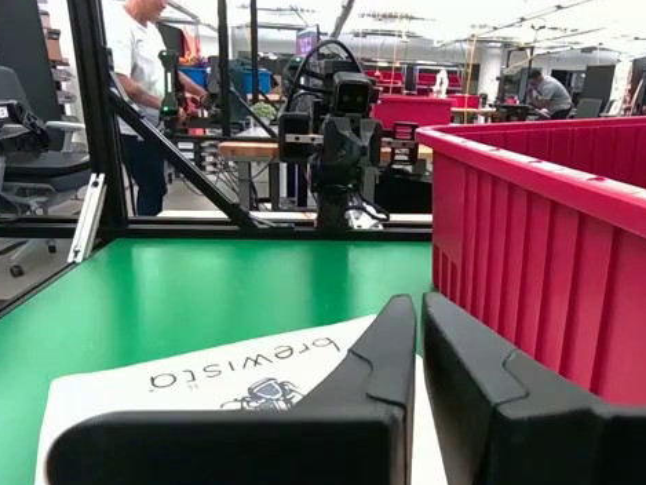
Operator: Find the distance between pixel (218, 273) and the camera. Report lengths in millimeters.
Robot: 627mm.
Operator: Quick one: depth of pixel (493, 155)? Report lengths in millimeters.
Robot: 354mm.
Operator: distance camera pixel (616, 138)
Report lengths in millimeters.
Robot: 571mm.
Operator: Pixel (404, 346) or pixel (475, 237), which one's closer?
Robot: Pixel (404, 346).
Operator: Straight-line distance, pixel (616, 138) to pixel (364, 354)? Report lengths in millimeters.
Robot: 653mm.
Operator: What's nearer the camera in this picture, pixel (10, 229) or pixel (364, 354)?
Robot: Pixel (364, 354).
